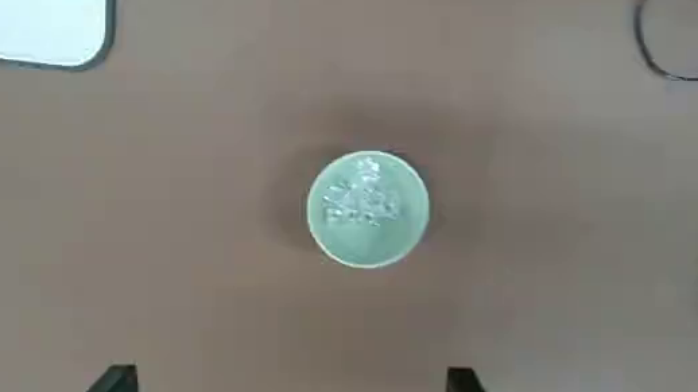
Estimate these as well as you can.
The estimated width of the small green bowl is 0.132 meters.
The small green bowl is at a depth of 0.561 meters.
